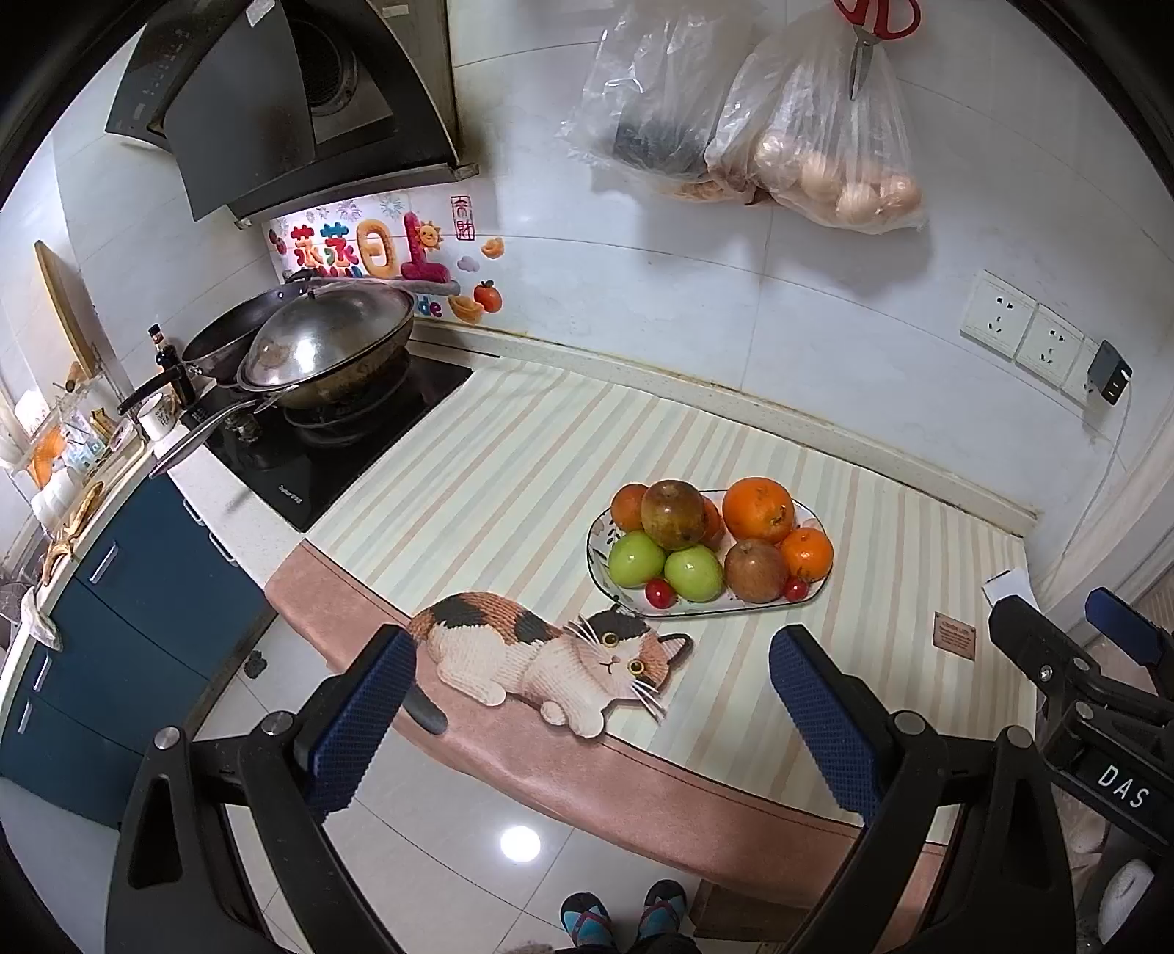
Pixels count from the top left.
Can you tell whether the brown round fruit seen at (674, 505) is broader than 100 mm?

No

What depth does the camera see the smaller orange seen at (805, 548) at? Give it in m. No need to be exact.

0.43 m

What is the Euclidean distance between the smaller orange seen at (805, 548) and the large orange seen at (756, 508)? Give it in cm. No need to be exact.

7 cm

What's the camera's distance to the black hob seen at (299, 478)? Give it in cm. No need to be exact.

59 cm

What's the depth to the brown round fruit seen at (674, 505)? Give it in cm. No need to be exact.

41 cm

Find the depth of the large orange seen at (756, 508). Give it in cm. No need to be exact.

44 cm

